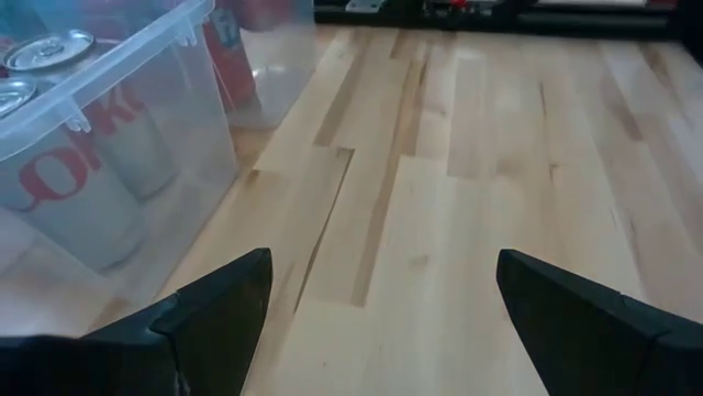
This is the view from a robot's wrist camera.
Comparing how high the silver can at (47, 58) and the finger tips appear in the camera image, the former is higher.
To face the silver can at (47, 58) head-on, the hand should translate 21 cm left and 6 cm up.
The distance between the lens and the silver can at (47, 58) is 23 cm.
